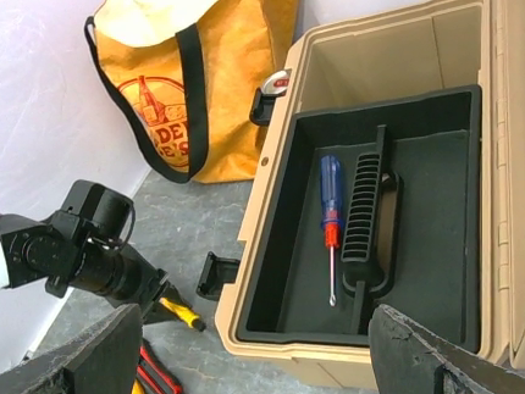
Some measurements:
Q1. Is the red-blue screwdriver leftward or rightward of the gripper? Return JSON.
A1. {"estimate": "right"}

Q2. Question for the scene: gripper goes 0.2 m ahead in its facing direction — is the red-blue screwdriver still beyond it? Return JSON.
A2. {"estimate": true}

